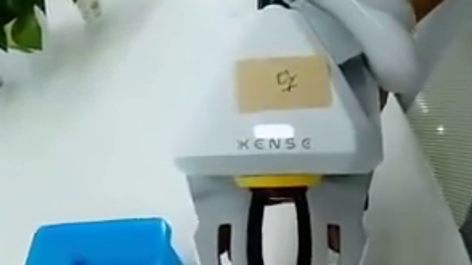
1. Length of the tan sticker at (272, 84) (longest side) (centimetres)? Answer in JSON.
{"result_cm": 2.4}
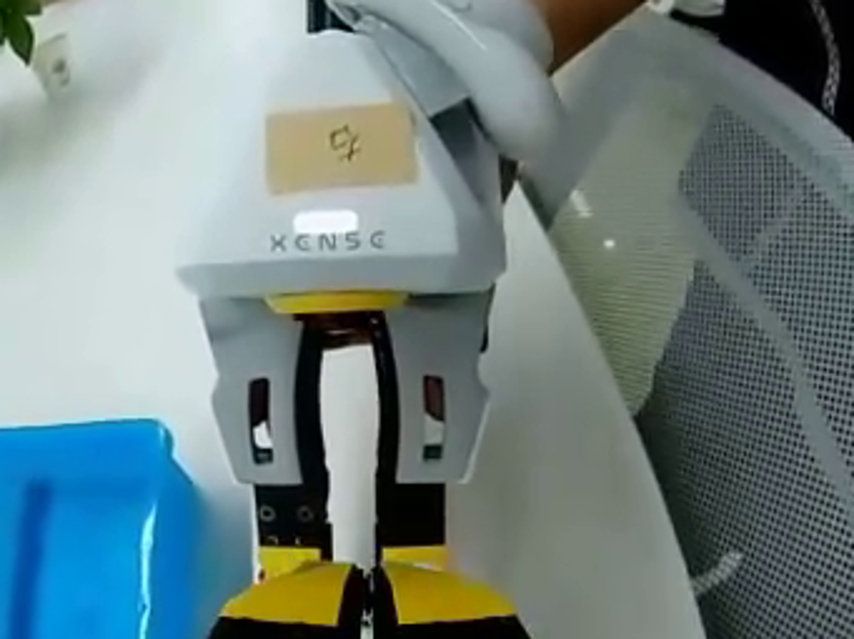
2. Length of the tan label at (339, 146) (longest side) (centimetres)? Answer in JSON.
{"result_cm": 2.4}
